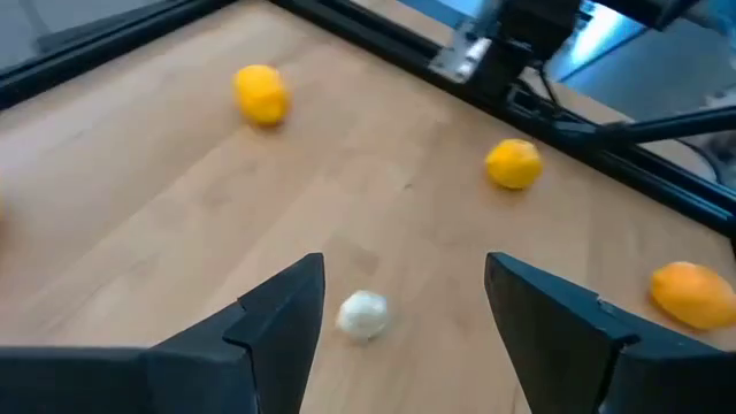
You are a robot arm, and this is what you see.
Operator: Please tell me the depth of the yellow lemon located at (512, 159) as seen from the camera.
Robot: 15.3 inches
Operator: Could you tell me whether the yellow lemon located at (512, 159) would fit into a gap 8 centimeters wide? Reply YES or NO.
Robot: YES
